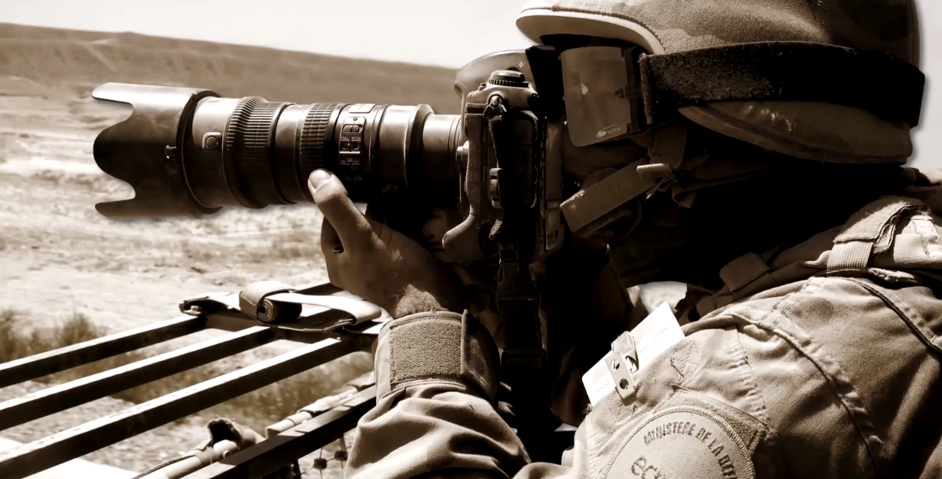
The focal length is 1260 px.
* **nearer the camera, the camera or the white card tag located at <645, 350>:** The white card tag.
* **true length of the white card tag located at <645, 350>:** 7.5 centimeters.
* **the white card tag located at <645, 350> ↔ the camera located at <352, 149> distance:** 33.8 centimeters.
